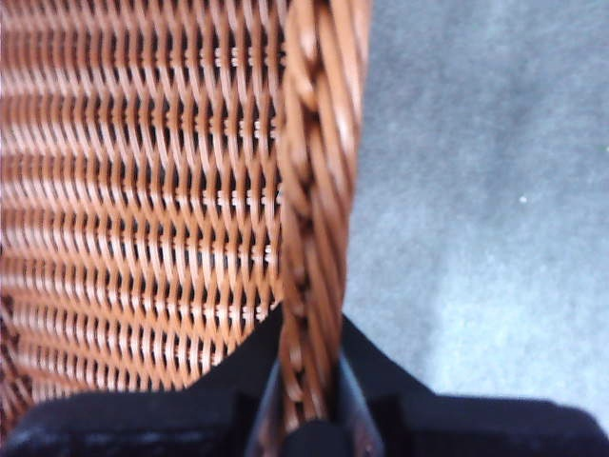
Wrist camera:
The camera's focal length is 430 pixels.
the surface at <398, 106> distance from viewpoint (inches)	5
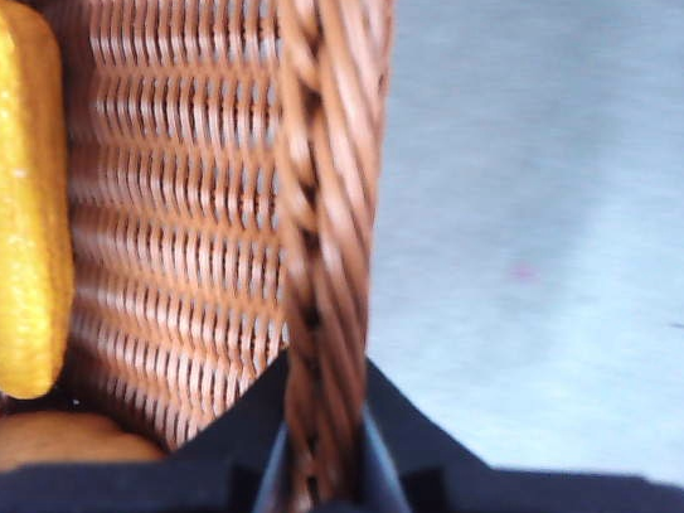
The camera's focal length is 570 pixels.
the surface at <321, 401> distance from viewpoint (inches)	4
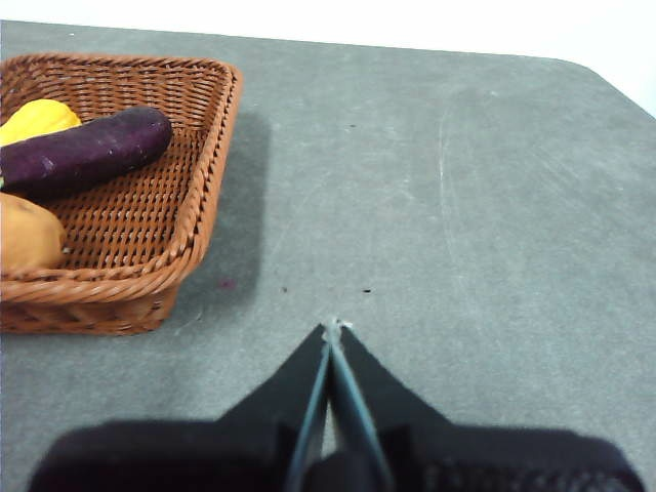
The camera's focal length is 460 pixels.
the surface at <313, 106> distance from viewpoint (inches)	20
